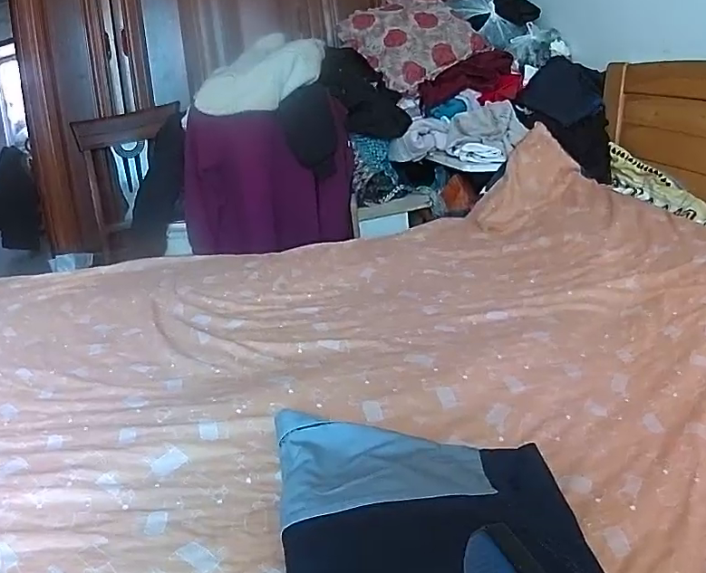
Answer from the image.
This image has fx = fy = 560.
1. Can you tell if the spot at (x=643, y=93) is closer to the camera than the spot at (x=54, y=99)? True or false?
true
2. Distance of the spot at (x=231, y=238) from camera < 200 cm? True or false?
true
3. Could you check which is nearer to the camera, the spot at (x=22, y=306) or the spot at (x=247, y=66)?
the spot at (x=22, y=306)
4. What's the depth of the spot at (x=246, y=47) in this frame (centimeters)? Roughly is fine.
215 cm
